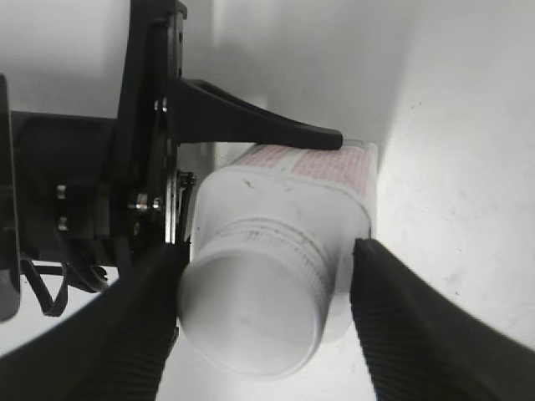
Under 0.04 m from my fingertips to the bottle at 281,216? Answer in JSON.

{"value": true}

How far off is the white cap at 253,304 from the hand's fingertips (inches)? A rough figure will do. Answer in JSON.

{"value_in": 1}

